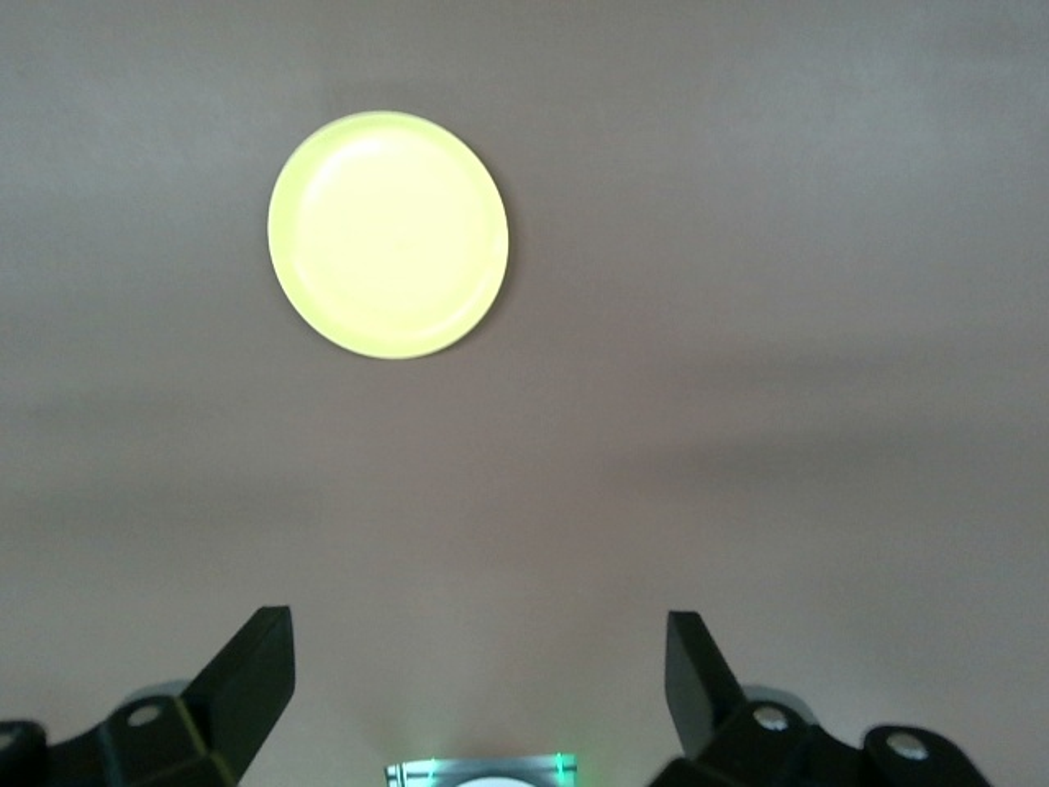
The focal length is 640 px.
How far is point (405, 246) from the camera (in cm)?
50.7
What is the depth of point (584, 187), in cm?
50.3
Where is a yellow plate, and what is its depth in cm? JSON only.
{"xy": [387, 217], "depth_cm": 50.1}
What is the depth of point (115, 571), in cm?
57.9
